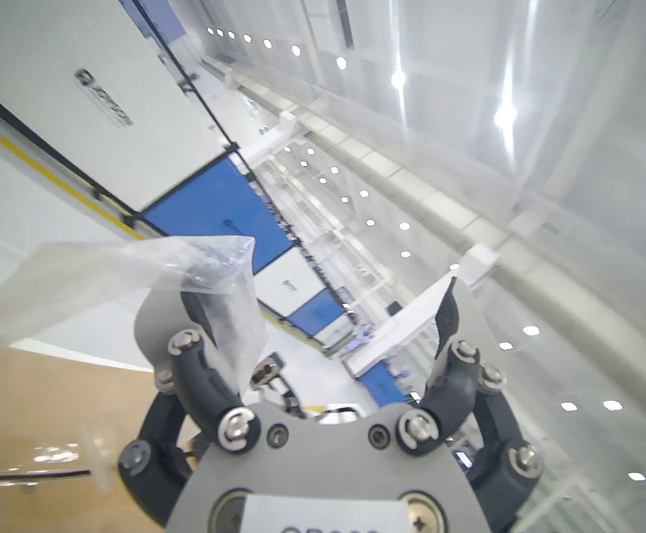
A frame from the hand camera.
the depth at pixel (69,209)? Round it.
Roughly 58 in.
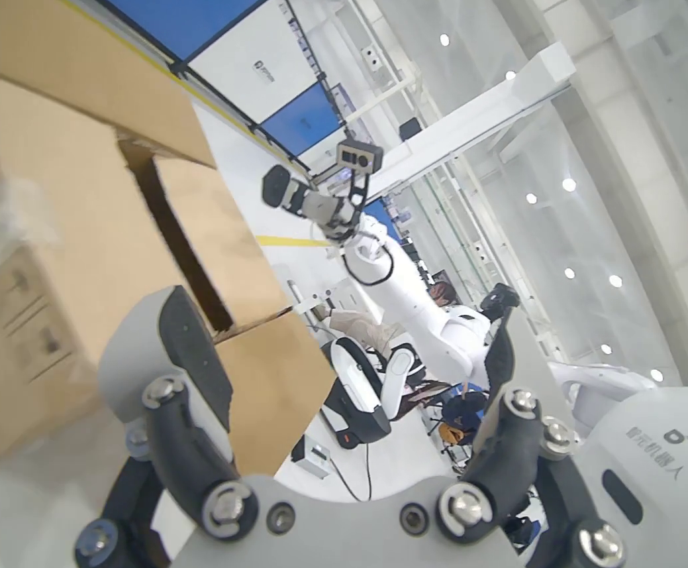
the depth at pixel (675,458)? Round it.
Roughly 10 in.
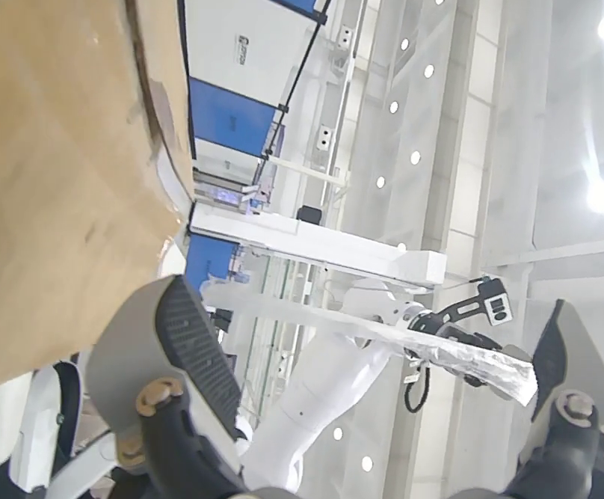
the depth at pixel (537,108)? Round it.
Roughly 215 in.
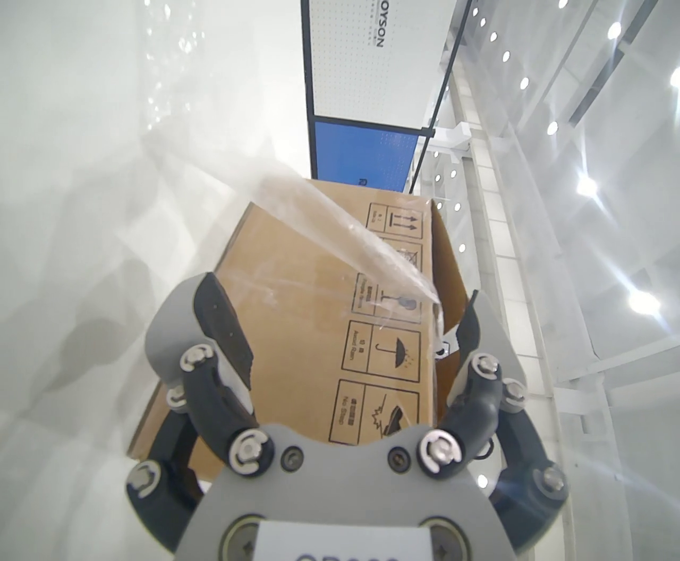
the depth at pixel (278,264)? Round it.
Roughly 8 in.
